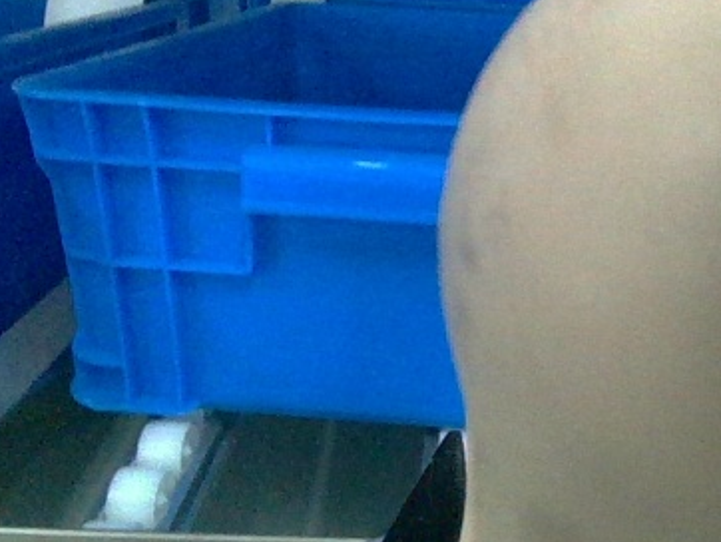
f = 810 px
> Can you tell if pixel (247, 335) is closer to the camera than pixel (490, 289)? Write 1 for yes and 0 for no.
0
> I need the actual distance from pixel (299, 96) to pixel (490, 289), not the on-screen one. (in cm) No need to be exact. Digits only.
72
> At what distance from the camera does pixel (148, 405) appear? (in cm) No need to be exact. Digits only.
42
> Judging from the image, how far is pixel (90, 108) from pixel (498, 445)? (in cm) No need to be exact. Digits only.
34
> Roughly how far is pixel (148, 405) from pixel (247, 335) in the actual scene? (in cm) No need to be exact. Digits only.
6
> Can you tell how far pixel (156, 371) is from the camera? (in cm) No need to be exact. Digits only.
42
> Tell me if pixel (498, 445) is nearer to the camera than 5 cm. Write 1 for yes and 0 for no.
0
